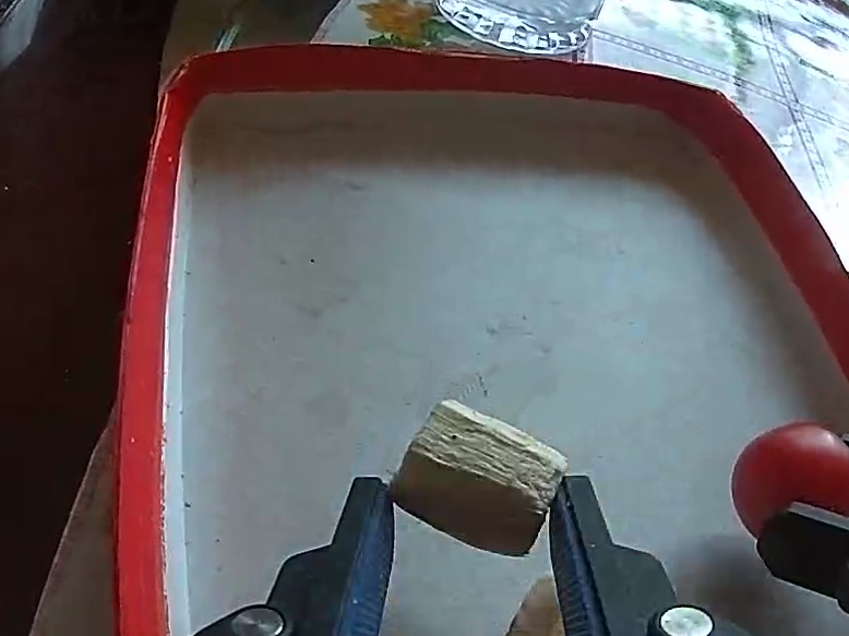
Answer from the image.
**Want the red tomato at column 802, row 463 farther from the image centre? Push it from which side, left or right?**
left

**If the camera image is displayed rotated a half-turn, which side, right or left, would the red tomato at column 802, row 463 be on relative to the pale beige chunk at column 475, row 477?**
left

